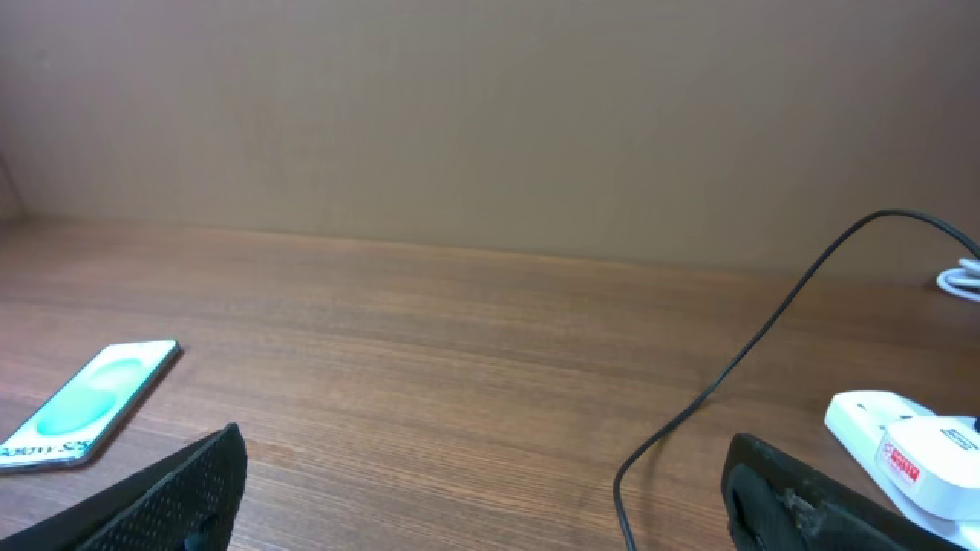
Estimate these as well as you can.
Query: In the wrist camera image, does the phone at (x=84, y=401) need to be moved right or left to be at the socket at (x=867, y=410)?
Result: right
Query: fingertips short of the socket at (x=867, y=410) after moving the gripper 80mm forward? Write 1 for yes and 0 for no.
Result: 1
